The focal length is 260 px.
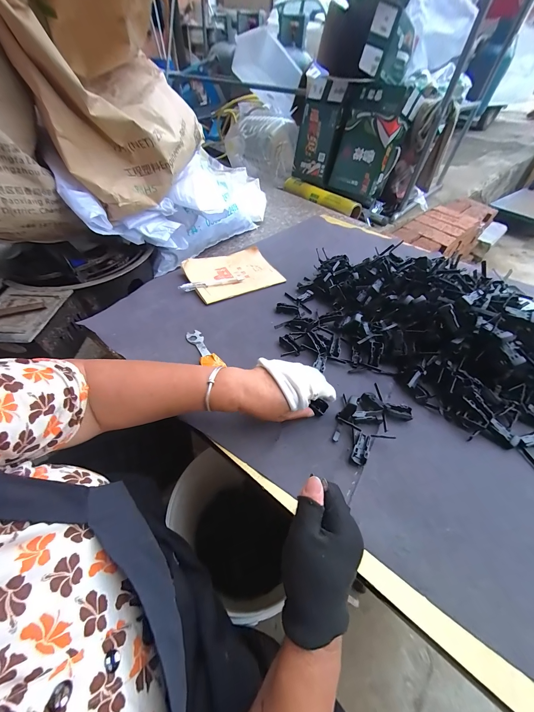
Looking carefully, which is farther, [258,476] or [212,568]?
[212,568]

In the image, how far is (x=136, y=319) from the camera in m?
0.50

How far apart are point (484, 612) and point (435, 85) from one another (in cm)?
158.1

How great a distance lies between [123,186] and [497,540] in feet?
2.63

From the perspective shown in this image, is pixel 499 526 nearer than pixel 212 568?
Yes

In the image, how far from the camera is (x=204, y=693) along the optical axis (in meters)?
0.25

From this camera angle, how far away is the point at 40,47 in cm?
36.4

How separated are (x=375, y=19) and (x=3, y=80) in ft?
3.64

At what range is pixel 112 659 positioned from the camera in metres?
0.19

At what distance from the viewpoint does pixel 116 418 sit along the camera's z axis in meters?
0.32

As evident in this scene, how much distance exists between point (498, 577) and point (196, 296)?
61.8cm

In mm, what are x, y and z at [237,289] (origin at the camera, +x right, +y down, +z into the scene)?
(-67, -152, 596)

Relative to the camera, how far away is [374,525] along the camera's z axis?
30.8 cm

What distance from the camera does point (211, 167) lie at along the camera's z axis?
40.50 inches

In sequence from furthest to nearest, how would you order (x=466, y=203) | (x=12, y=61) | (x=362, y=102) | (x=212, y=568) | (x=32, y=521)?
(x=466, y=203), (x=362, y=102), (x=212, y=568), (x=12, y=61), (x=32, y=521)

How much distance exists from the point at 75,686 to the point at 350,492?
0.28 metres

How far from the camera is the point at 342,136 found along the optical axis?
111.6 centimetres

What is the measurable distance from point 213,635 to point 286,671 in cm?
13.6

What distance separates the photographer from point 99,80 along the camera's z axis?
53.1 cm

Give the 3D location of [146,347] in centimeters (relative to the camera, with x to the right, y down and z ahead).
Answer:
(-21.4, -1.6, 46.5)

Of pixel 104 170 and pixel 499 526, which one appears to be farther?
pixel 104 170

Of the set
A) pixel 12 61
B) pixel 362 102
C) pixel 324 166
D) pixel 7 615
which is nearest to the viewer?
pixel 7 615

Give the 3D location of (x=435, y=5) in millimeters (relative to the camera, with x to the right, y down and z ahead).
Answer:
(666, -1385, 1035)
